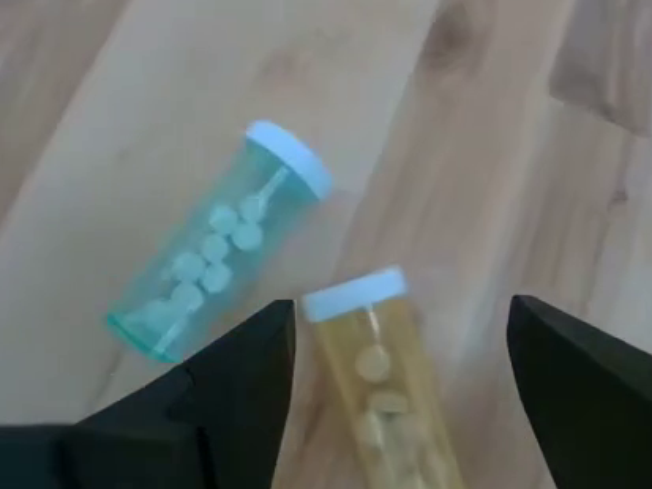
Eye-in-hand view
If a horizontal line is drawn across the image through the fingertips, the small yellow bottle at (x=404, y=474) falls below it.
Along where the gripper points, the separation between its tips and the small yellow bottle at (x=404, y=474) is 10 millimetres.
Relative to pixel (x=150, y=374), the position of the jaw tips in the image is higher.
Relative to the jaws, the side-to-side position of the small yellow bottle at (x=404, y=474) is 4 millimetres right.
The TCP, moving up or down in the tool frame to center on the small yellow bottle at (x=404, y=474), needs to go 54 millimetres down.
